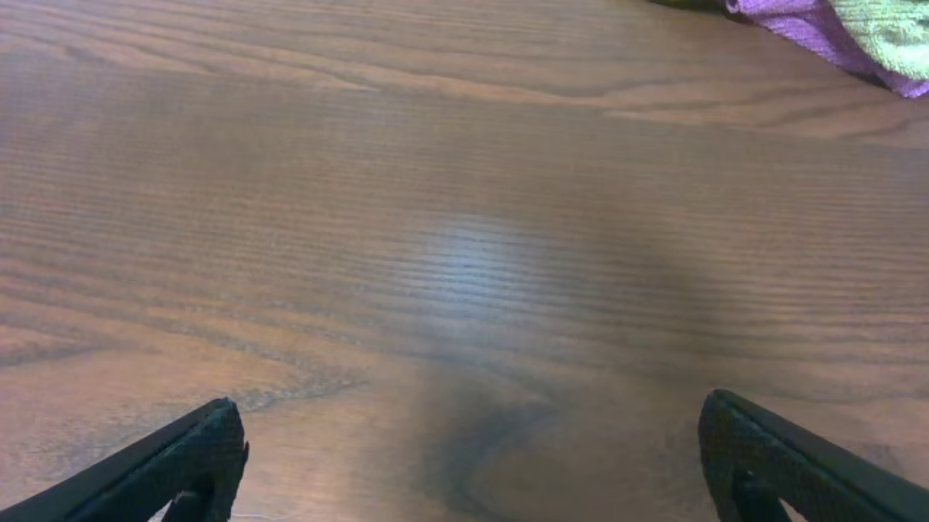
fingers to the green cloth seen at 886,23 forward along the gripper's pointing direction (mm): 243
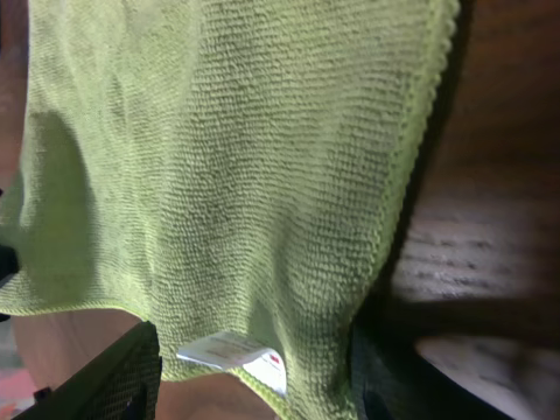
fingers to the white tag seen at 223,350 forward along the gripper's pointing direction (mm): 19
